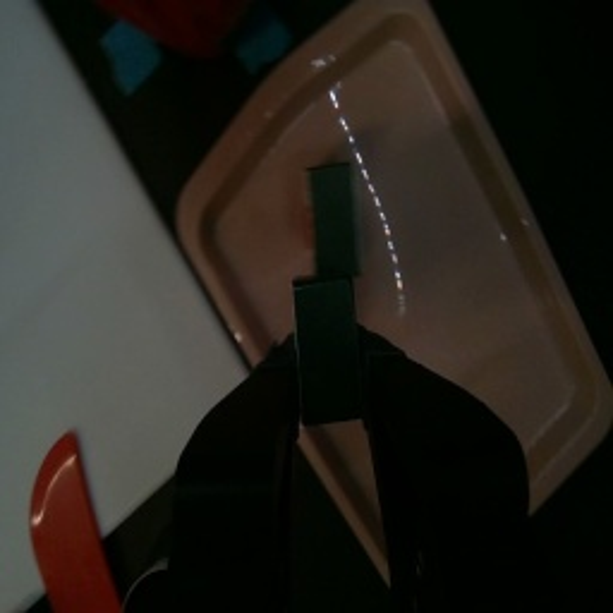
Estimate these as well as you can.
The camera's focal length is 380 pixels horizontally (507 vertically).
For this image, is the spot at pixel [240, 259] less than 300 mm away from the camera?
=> yes
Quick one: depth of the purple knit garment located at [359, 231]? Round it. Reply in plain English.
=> I can't see the purple knit garment here.
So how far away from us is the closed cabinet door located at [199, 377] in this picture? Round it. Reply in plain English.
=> This photo doesn't show any closed cabinet door.
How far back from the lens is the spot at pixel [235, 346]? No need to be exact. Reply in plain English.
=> The depth of the spot at pixel [235, 346] is 211 mm.
